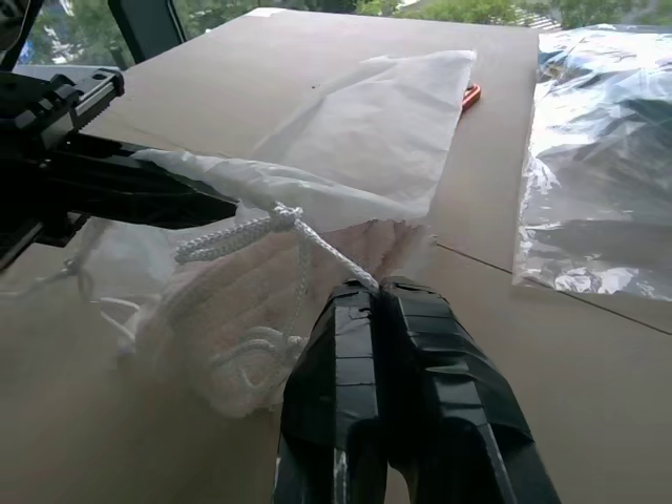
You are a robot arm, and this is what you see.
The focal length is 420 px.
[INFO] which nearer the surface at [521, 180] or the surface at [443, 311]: surface at [443, 311]
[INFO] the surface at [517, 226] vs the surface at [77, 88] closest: surface at [77, 88]
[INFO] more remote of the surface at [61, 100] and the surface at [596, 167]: surface at [596, 167]
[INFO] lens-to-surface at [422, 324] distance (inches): 2.7
